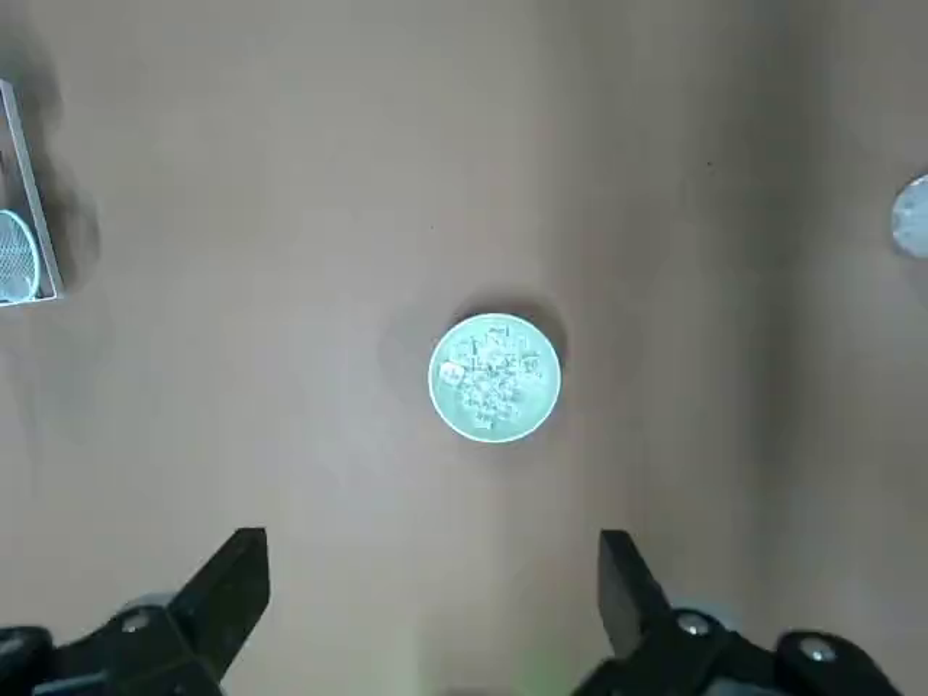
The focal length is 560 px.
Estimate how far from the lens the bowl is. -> about 596 millimeters
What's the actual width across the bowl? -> about 138 millimeters
